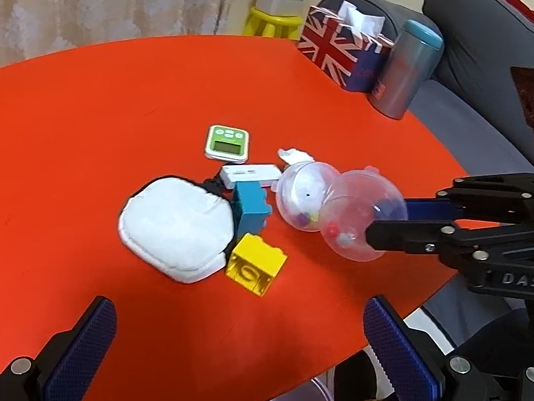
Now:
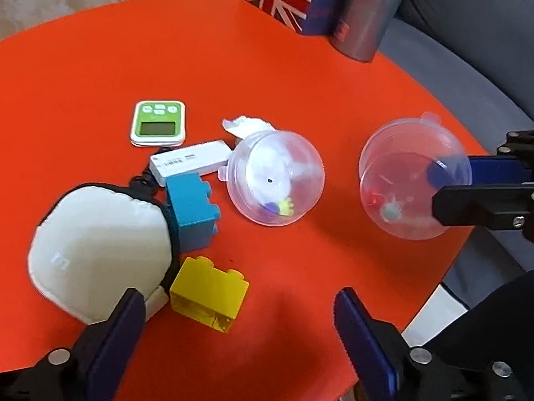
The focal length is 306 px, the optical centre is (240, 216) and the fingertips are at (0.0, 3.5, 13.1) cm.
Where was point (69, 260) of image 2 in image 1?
[155, 225]
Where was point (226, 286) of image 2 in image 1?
[271, 255]
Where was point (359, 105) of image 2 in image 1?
[386, 154]
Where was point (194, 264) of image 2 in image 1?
[251, 238]
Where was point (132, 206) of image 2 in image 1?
[207, 197]
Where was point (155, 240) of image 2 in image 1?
[222, 221]
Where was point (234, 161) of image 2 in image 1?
[283, 180]
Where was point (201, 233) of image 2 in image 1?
[256, 223]
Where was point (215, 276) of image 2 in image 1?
[265, 248]
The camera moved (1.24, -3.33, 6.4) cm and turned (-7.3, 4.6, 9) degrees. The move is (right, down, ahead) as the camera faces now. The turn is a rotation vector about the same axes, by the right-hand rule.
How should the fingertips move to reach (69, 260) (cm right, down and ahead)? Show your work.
Same point in image 1: (155, 225)
Lens distortion: too large to triangulate
Depth by eye: about 14.1 cm
Right of the camera: about -9.0 cm
Down from the camera: about 2.3 cm
From the fingertips = (right, down, depth) - fingertips = (-9.0, 2.3, 14.1) - (0.0, 3.5, 13.1) = (-9.0, -1.2, 1.0) cm
Would closing now pinch that exact spot? no
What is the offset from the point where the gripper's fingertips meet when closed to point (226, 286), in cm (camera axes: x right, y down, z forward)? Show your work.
Same point in image 1: (271, 255)
Lens distortion: small
With the camera's turn undone = (271, 255) rotated by (7.3, -4.6, -9) degrees = (249, 213)
Parallax in y = 213 - 286 = -73 px
Pixels from centre = 213 - 216 = -3 px
Depth = (focal length * move down - pixels from centre * move ahead) / parallax = (306 * (-3.33) - (-3) * 6.4) / (-73) = (-1018.98 - (-19.2)) / (-73) = -999.78 / (-73) = 13.7 cm
Right of the camera = (x - centre x) * depth / focal length = (226 - 240) * 13.7 / 306 = -0.6 cm
Down from the camera = (y - centre y) * depth / focal length = (286 - 216) * 13.7 / 306 = 3.1 cm
From the fingertips = (right, down, depth) - fingertips = (-0.6, 3.1, 13.7) - (0.0, 3.5, 13.1) = (-0.6, -0.4, 0.6) cm
Would closing now pinch that exact spot? maybe
